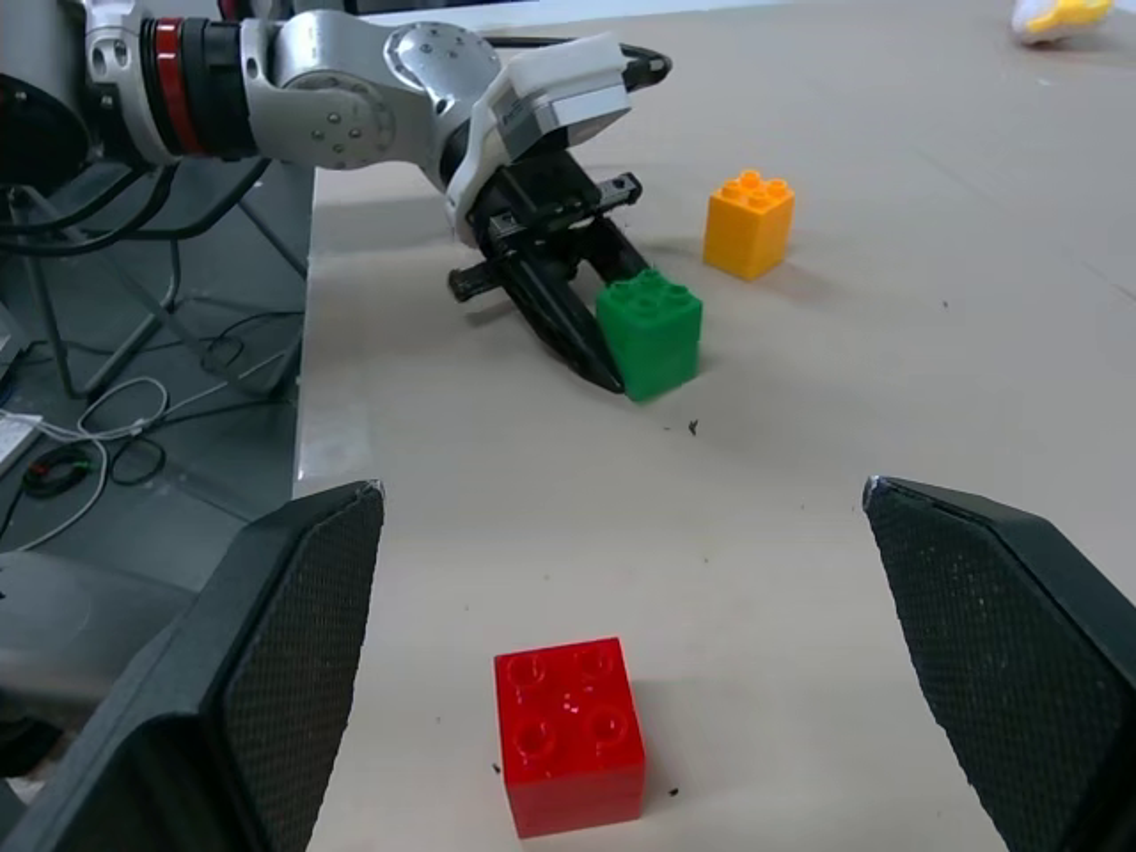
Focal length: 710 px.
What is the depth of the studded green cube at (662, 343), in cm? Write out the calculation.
True size ≈ 4.6 cm
Endpoints: (636, 278), (678, 384)
Size in the image = sqrt((678 - 636)^2 + (384 - 278)^2) = 114 px
Depth = focal length * true size / size in the image = 710 * 4.6 / 114 = 28.6 cm
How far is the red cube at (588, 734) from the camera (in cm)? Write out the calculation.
True size ≈ 3.0 cm
Endpoints: (503, 747), (638, 727)
Size in the image = sqrt((638 - 503)^2 + (747 - 727)^2) = 136 px
Depth = focal length * true size / size in the image = 710 * 3.0 / 136 = 15.7 cm
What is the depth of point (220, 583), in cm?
6.8
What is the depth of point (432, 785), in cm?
17.8
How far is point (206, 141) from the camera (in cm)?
30.7
